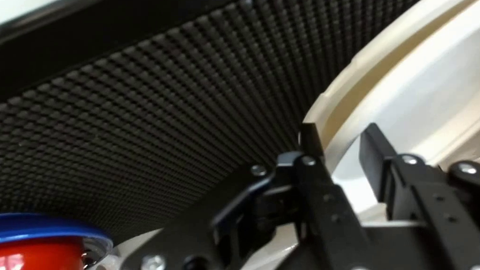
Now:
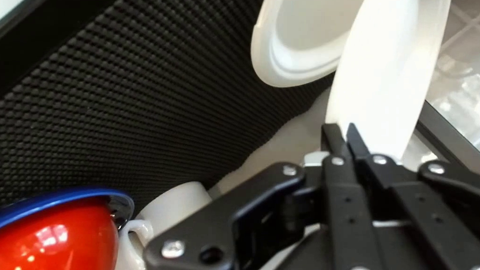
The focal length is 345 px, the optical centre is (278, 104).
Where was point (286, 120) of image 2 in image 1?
hidden
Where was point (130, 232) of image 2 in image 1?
[99, 267]
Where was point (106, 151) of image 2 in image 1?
[101, 182]
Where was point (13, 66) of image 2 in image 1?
[18, 75]
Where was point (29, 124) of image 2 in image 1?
[18, 141]
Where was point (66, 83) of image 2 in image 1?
[79, 105]
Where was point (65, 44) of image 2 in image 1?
[91, 64]
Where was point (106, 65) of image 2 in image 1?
[133, 95]
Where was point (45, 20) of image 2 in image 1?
[76, 31]
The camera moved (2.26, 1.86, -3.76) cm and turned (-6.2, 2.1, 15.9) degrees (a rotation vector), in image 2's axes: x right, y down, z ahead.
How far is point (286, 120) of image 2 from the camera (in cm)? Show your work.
Same point in image 1: hidden, so can't triangulate
Depth by eye ≈ 43.2 cm
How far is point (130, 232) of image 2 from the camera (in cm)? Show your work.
Same point in image 1: (99, 267)
Lens distortion: small
With the camera's turn undone = (99, 267) rotated by (6.2, -2.1, -15.9) degrees = (138, 268)
Parallax in y = 268 − 232 = 36 px
Pixels from centre = 268 − 104 = 164 px
Depth = (focal length × move down − pixels from centre × move ahead) ÷ parallax = (345 × 1.86 − 164 × (-3.76)) ÷ 36 = (641.7 − (-616.64)) ÷ 36 = 1258.34 ÷ 36 = 35.0 cm
